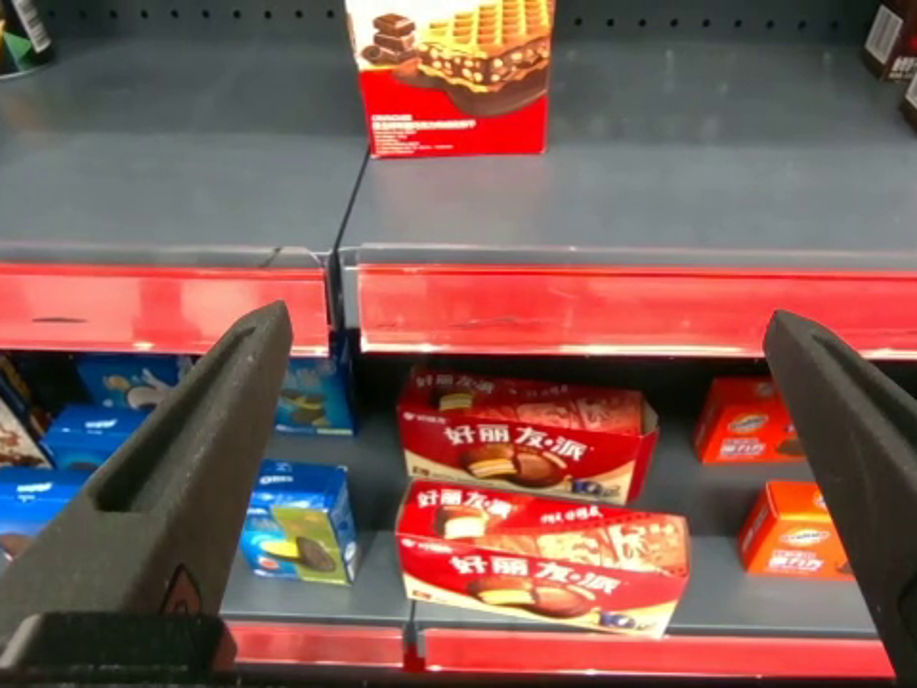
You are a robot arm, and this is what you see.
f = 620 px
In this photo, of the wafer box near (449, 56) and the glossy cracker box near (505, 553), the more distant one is the glossy cracker box.
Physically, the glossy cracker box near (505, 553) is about 0.231 meters in length.
